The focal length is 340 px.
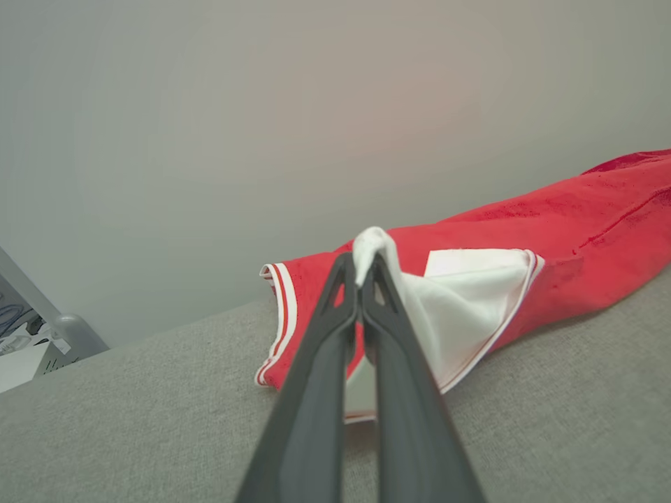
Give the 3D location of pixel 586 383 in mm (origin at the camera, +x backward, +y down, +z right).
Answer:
(-190, 76, 144)

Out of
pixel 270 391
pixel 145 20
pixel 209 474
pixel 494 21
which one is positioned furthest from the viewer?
pixel 494 21

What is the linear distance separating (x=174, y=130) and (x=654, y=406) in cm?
49.7

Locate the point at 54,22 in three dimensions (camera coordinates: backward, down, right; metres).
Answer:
(-0.331, -0.232, -0.286)

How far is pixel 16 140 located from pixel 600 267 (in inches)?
23.56

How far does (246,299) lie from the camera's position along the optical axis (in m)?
0.58

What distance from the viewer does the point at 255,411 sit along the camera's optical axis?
219 mm

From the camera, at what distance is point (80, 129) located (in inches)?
15.46

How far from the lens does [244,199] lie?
1.590ft

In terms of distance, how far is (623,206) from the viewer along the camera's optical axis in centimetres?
26.0

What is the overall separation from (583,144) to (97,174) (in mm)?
737

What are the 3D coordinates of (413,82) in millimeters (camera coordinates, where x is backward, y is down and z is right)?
(-438, -224, 103)

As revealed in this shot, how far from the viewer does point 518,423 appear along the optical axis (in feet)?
0.59

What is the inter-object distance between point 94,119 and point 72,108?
0.02m

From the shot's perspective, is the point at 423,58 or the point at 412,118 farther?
the point at 412,118

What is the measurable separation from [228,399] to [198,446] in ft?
0.11

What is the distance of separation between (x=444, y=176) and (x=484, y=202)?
102mm

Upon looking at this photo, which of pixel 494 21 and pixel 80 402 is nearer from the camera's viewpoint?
pixel 80 402

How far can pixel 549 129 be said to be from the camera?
20.56 inches

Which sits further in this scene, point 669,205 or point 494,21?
point 494,21

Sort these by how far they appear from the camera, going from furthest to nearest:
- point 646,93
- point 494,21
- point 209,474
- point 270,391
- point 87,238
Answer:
1. point 646,93
2. point 87,238
3. point 494,21
4. point 270,391
5. point 209,474

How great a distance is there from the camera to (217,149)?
43.7cm

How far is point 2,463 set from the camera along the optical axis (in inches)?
8.91
